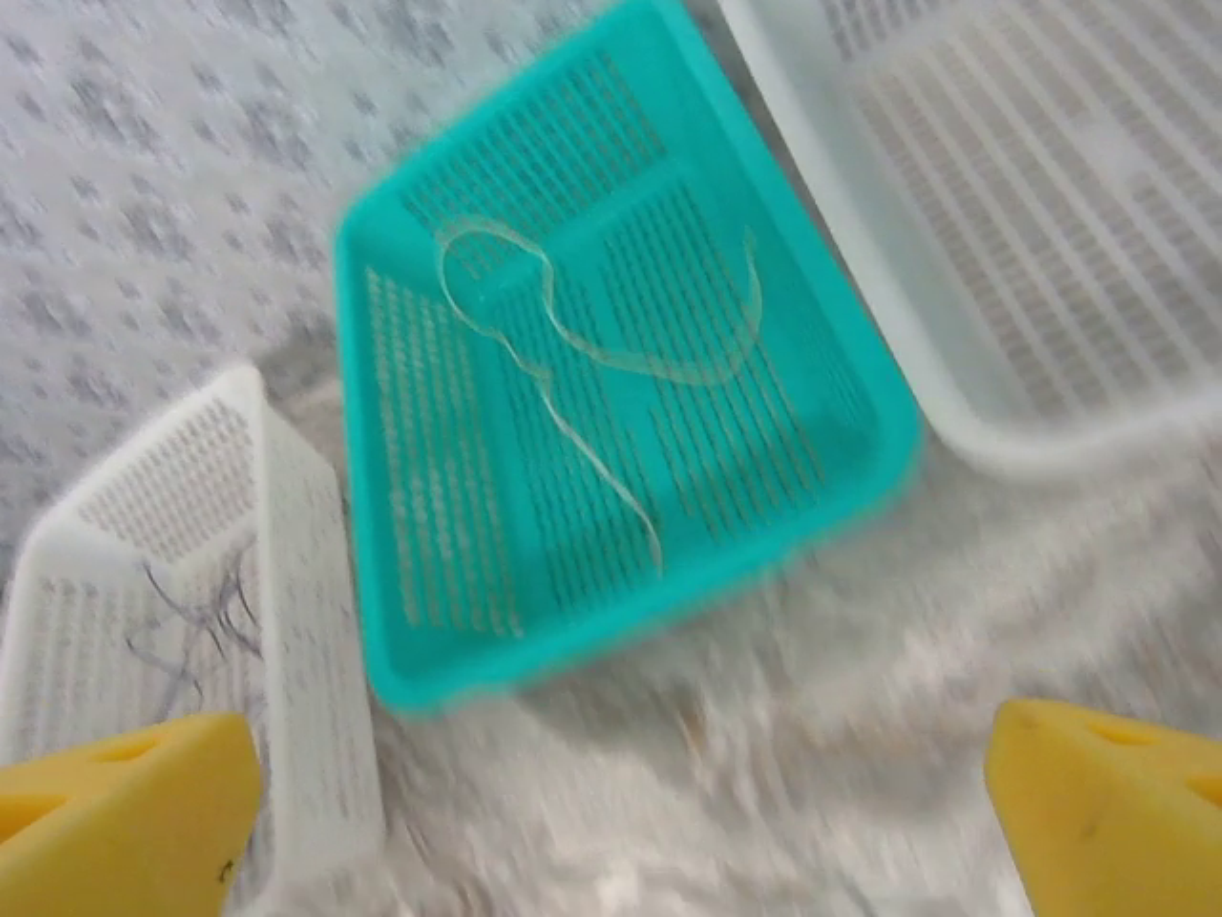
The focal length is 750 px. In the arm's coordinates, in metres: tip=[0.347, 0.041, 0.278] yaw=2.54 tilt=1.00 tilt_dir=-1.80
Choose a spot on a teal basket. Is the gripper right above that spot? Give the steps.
Teal basket: pixel (359, 478)
Where the gripper would land: (947, 791)
Offset right in the image ≈ -0.243 m
Offset up in the image ≈ 0.157 m
Image right, in the arm's axes = (cos(yaw), sin(yaw)) = (cos(2.54), sin(2.54)) = (-0.824, 0.566)
Image up, in the arm's axes = (-sin(yaw), cos(yaw)) = (-0.566, -0.824)
Move = offset right · image right + offset up · image up = -0.243 · (-0.824, 0.566) + 0.157 · (-0.566, -0.824) = (0.111, -0.267) m
New position = tip + move = (0.347, 0.041) + (0.111, -0.267) = (0.458, -0.226) m
Distance to move = √(0.111² + (-0.267)²) = 0.289 m
Lined up (within 0.02 m)? 0.289 ≥ 0.02, so no
